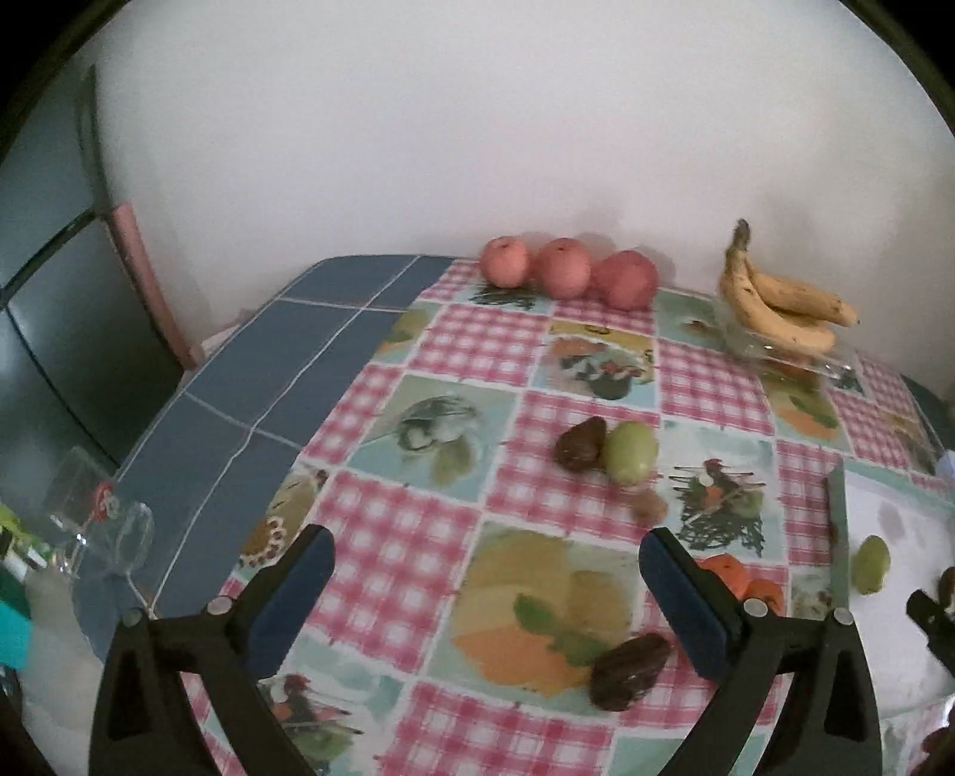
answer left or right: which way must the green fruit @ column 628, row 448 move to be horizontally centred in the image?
Left.

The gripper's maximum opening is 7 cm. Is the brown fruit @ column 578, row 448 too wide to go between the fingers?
No.

